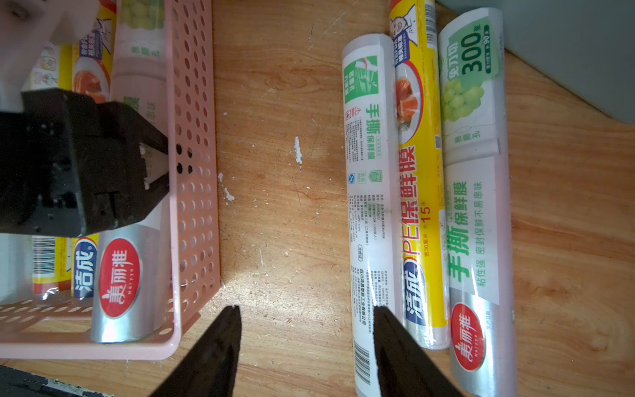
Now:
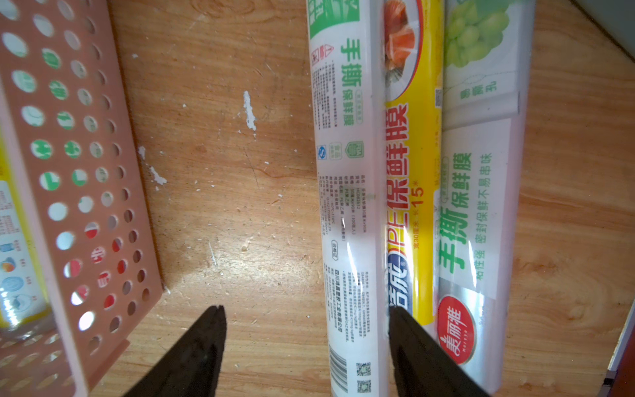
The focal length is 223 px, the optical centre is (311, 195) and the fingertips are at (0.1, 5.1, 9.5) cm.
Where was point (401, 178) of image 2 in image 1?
[412, 199]
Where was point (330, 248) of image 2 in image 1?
[356, 251]
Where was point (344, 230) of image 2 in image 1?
[367, 236]
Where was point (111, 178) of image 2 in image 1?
[203, 192]
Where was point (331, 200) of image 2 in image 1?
[357, 213]
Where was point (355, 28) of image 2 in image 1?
[375, 98]
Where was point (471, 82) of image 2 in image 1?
[462, 131]
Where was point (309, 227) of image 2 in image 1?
[339, 240]
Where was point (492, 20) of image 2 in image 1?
[472, 91]
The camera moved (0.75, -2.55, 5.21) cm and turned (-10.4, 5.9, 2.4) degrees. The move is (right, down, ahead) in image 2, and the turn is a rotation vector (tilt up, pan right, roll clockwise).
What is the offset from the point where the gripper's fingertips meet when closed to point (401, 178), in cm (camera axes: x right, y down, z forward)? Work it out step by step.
Match in image 1: (412, 199)
Lens distortion: small
Corrected for the turn = (412, 199) rotated by (10.4, -5.9, -2.4) degrees = (386, 155)
Disparity in y = 155 − 178 = -23 px
Pixels from centre = 155 − 195 = -40 px
Depth = (focal length × move down − pixels from centre × move ahead) ÷ disparity = (223 × (-2.55) − (-40) × 5.21) ÷ (-23) = (-568.65 − (-208.4)) ÷ (-23) = -360.25 ÷ (-23) = 15.7 cm
Right of the camera = (x − centre x) × depth ÷ focal length = (401 − 311) × 15.7 ÷ 223 = 6.3 cm
Down from the camera = (y − centre y) × depth ÷ focal length = (178 − 195) × 15.7 ÷ 223 = -1.2 cm
Offset = (right, down, depth) − fingertips = (6.3, -1.2, 15.7) − (0.1, 5.1, 9.5) = (6.2, -6.3, 6.2) cm
Between the fingers? no
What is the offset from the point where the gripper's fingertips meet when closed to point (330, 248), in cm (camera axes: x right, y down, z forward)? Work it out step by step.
Match in image 1: (356, 251)
Lens distortion: small
Corrected for the turn = (356, 251) rotated by (10.4, -5.9, -2.4) degrees = (333, 207)
Disparity in y = 207 − 248 = -41 px
Pixels from centre = 207 − 195 = 12 px
Depth = (focal length × move down − pixels from centre × move ahead) ÷ disparity = (223 × (-2.55) − 12 × 5.21) ÷ (-41) = (-568.65 − 62.52) ÷ (-41) = -631.17 ÷ (-41) = 15.4 cm
Right of the camera ≈ 1.3 cm
Down from the camera ≈ 3.4 cm
Offset = (right, down, depth) − fingertips = (1.3, 3.4, 15.4) − (0.1, 5.1, 9.5) = (1.2, -1.7, 5.9) cm
Between the fingers? no
